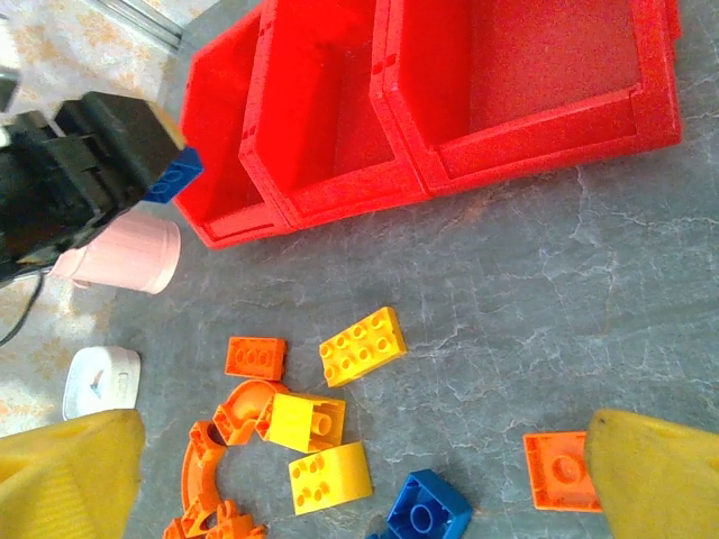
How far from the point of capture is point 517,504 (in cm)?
21.5

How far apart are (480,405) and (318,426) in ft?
0.355

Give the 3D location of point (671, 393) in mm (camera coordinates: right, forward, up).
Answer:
(131, 185, -54)

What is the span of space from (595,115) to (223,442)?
362 mm

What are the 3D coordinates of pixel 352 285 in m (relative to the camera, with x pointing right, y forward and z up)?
(-0.009, 0.321, -0.015)

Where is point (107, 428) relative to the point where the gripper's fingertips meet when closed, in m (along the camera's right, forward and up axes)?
(-0.048, -0.012, 0.005)

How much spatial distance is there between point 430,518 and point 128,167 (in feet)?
0.819

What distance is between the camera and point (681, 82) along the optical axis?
0.688 feet

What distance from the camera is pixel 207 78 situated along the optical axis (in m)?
0.412

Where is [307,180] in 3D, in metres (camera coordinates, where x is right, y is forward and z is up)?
(-0.043, 0.333, 0.065)

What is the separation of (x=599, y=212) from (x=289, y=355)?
0.239 metres

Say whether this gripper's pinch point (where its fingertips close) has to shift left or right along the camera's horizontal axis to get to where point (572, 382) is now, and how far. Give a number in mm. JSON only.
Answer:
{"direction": "right", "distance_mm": 100}

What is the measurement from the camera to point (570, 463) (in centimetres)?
19.4

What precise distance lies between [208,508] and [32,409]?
1.394 ft

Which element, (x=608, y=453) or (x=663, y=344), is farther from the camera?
(x=663, y=344)

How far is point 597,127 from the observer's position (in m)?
0.193

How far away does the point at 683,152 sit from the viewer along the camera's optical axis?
0.202 metres

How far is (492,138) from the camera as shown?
0.718ft

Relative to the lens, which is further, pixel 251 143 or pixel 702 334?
pixel 251 143

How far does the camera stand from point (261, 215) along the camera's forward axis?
350mm

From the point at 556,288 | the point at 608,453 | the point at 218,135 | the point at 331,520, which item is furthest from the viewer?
the point at 218,135

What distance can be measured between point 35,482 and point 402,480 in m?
0.227

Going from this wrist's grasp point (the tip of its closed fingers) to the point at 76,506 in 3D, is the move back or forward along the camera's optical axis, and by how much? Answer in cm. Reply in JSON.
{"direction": "back", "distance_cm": 2.0}

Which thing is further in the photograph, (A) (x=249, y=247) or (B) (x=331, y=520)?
(A) (x=249, y=247)

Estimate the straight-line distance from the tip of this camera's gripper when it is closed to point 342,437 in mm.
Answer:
217

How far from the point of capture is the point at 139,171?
25.0 centimetres

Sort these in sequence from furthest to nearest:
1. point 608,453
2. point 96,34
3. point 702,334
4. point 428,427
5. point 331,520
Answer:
1. point 96,34
2. point 331,520
3. point 428,427
4. point 702,334
5. point 608,453
